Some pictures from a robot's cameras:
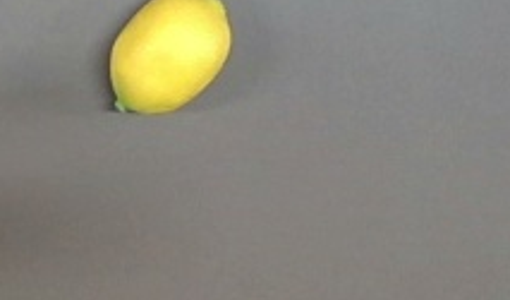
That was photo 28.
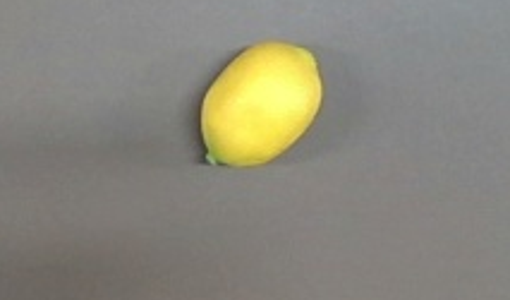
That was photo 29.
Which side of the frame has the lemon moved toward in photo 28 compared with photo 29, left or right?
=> left
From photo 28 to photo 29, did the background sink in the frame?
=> yes
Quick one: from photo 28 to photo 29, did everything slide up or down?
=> down
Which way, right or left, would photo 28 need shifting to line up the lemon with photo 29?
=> right
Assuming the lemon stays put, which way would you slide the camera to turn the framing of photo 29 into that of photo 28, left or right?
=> right
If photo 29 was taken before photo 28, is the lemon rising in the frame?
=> yes
